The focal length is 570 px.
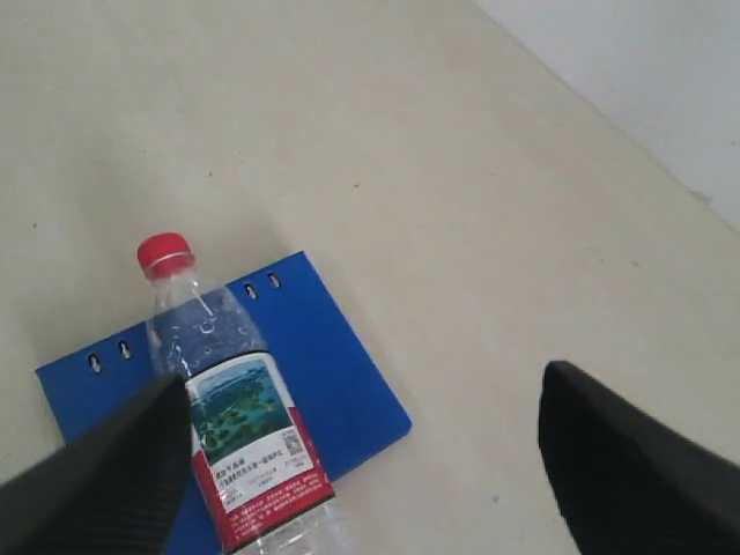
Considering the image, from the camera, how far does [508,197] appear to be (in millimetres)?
532

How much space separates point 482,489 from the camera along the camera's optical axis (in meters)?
0.377

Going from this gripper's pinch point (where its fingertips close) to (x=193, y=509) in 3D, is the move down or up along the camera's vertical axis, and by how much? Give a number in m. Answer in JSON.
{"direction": "down", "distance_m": 0.111}

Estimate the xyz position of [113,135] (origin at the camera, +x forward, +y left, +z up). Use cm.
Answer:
(49.4, 21.9, 10.2)

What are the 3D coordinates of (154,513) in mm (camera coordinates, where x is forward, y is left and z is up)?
(100, 37, -45)

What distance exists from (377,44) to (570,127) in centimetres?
22.7

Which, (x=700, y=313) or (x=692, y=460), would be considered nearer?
(x=692, y=460)

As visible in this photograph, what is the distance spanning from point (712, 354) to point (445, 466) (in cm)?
25.4

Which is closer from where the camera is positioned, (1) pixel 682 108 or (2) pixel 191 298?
(2) pixel 191 298

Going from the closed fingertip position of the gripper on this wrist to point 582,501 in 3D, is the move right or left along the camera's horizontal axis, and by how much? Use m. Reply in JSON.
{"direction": "right", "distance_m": 0.038}

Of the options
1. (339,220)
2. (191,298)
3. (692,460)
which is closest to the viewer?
(692,460)

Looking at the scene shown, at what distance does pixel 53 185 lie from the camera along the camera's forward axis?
1.495 ft

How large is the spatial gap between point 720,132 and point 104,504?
0.569 metres

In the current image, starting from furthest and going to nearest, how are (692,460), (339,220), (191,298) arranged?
(339,220), (191,298), (692,460)

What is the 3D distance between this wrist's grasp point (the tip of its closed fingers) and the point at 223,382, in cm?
21.2

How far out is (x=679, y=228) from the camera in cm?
55.0

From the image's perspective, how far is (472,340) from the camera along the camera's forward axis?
0.437m

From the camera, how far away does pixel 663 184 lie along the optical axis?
0.570 m

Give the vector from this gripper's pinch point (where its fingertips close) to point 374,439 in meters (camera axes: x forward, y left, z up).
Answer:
(0.247, -0.004, -0.087)

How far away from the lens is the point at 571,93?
0.632m

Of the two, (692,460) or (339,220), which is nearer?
(692,460)

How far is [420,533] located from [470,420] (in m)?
0.083

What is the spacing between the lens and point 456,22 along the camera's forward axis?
682mm

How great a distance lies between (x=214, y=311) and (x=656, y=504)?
0.998 feet

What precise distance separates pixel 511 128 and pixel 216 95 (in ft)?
0.970

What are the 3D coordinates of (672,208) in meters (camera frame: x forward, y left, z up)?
(0.561, -0.297, 0.044)

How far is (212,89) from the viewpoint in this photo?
21.49 inches
